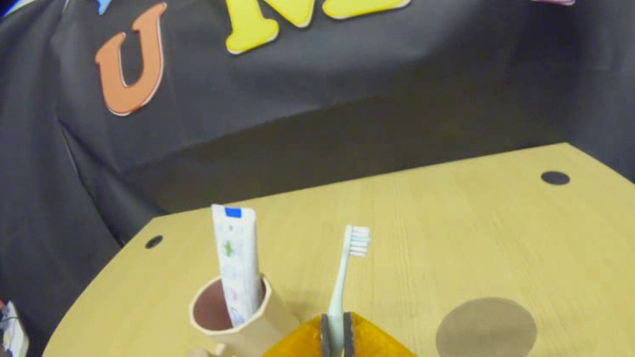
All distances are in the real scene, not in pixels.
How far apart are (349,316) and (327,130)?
439 millimetres

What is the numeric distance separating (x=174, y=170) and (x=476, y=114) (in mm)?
714

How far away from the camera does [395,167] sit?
538 millimetres

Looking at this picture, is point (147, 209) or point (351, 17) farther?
point (147, 209)

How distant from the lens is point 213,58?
510mm

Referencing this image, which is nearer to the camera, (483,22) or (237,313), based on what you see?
(237,313)

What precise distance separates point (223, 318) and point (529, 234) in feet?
1.202

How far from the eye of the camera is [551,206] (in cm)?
28.8

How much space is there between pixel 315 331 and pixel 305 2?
1.836ft

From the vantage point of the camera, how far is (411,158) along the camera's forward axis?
20.56 inches

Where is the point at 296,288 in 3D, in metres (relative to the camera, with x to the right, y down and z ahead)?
(-0.030, 0.159, 0.323)

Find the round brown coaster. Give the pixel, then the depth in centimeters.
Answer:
[486, 334], 17.2 centimeters

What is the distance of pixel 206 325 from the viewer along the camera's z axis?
177mm

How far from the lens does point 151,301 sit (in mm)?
358

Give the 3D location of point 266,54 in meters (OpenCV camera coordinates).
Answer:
(-0.105, -0.279, 0.482)

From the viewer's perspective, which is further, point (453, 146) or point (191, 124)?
point (191, 124)

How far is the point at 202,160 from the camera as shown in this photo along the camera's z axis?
61.3 cm

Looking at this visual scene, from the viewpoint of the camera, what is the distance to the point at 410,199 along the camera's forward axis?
0.437 m
